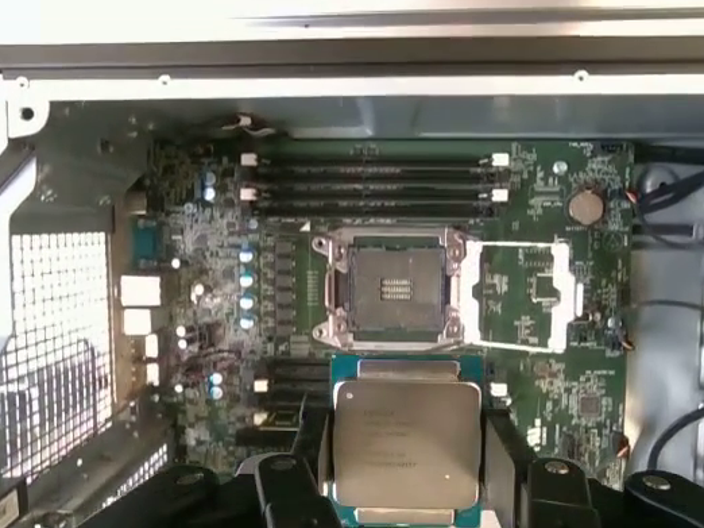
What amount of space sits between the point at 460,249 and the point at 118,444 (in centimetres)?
22.8

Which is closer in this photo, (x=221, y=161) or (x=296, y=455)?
(x=296, y=455)

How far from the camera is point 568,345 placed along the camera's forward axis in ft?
1.07

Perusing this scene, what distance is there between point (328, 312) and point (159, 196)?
0.13m

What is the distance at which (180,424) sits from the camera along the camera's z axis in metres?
0.35

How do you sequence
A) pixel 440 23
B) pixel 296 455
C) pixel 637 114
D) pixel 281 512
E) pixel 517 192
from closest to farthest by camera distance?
pixel 281 512 < pixel 296 455 < pixel 440 23 < pixel 637 114 < pixel 517 192

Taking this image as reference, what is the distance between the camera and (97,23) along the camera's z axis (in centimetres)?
17.9

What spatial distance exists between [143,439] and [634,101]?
316 mm

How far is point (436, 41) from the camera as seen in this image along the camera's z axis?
0.17 m

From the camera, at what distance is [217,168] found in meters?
0.33

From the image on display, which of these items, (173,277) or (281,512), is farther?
(173,277)

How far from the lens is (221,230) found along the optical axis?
335mm

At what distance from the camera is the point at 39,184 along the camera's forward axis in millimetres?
212

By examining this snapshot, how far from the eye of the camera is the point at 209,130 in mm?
302

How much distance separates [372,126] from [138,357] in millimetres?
196

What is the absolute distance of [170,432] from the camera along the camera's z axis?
343 mm

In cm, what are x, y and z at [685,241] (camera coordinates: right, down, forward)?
(21.4, -1.5, 33.3)

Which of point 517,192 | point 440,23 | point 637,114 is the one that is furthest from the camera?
point 517,192

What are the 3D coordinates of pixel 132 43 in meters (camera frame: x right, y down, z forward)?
(-0.073, -0.074, 0.179)

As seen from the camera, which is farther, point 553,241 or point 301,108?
point 553,241

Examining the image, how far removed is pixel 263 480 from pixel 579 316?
0.841 ft

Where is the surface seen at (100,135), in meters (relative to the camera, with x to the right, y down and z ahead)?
(-0.113, -0.058, 0.240)

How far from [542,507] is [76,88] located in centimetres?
18.7
